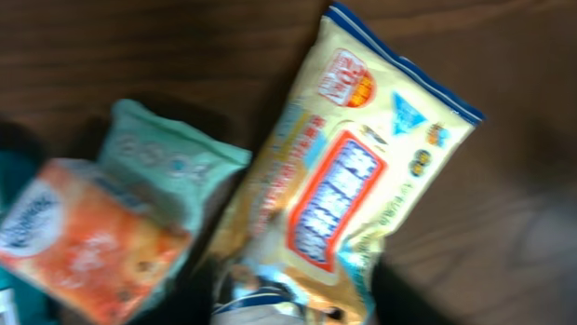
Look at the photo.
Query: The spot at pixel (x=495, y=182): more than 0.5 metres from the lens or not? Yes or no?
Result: No
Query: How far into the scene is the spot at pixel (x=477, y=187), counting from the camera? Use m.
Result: Roughly 0.257 metres
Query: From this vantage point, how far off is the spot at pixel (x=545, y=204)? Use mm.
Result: Roughly 278 millimetres
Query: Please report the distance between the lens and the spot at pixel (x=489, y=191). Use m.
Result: Roughly 0.261 metres
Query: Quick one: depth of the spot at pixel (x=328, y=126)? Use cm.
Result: Roughly 18.4 centimetres
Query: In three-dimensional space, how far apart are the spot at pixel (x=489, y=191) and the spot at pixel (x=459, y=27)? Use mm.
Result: Roughly 141 millimetres
